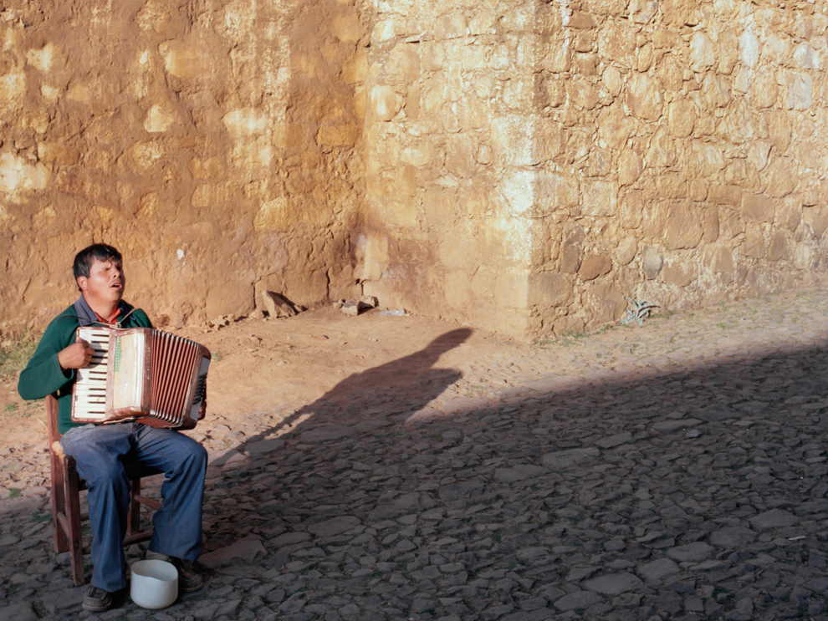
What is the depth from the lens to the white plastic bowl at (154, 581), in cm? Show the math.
Edge pixels: (153, 559), (153, 609)
Physical size across the view ≈ 15.1 cm
Size in the image = 609 - 559 = 50 px
Focal length ≈ 1000 px
Distance = focal length × physical size / size in the image = 1000 × 15.1 / 50 = 302.0 cm
